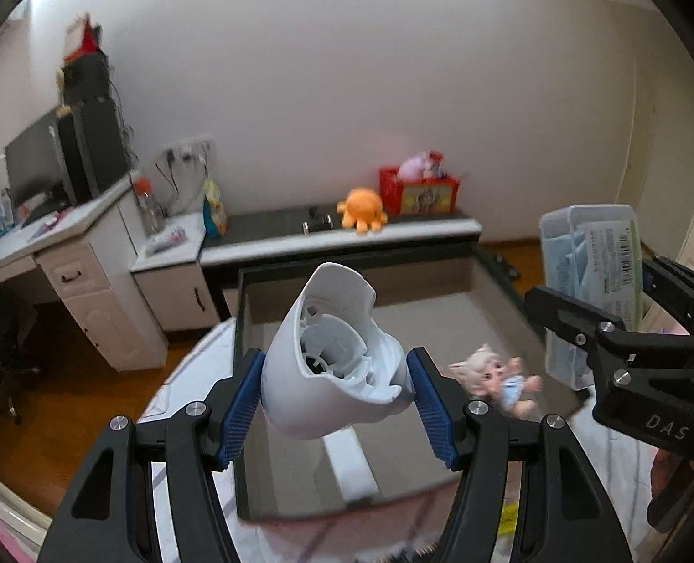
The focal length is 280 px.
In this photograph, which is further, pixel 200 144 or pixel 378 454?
pixel 200 144

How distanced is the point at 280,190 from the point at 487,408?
1.260 m

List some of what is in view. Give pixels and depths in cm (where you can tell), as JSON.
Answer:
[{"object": "low bench", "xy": [341, 236], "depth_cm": 103.5}, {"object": "white desk", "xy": [67, 263]}, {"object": "white plastic housing", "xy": [332, 359], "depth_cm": 10.3}, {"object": "case", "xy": [592, 281]}, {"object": "orange plush", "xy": [364, 208], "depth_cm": 103.5}, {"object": "red toy crate", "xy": [418, 190], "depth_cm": 112.5}]

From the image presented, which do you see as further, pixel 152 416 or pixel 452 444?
pixel 152 416

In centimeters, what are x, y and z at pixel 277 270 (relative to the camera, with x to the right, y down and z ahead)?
(-7.1, -1.2, 28.4)

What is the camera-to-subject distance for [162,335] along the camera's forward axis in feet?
3.381

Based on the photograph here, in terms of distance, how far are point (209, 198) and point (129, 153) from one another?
48.5 centimetres

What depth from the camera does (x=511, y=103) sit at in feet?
3.739

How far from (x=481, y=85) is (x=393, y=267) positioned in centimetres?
139.4

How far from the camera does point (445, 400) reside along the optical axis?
0.246 ft

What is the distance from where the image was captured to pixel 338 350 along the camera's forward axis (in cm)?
10.2

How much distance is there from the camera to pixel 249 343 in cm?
24.9

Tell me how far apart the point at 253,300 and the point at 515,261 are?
184.3 centimetres

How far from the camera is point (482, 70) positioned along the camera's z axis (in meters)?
1.006

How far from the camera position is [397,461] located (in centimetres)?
18.3

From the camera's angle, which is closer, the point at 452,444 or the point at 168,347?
the point at 452,444

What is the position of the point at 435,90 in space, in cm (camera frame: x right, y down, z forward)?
(42.6, -89.4, 105.1)

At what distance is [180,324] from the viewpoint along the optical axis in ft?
3.441
